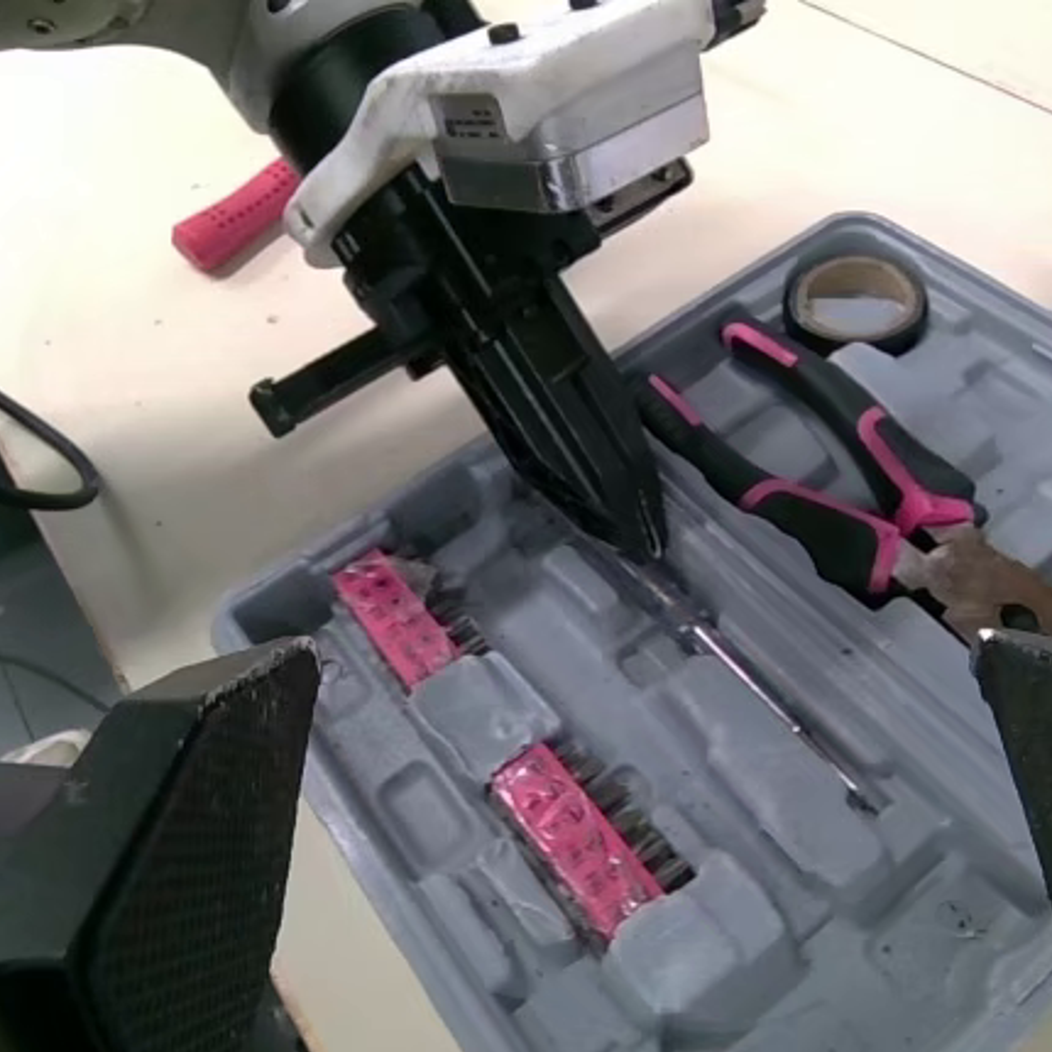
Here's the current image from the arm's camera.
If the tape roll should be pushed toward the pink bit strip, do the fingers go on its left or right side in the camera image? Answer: Right
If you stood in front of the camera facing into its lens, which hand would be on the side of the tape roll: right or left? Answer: Left
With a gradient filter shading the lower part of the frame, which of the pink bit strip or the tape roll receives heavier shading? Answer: The pink bit strip
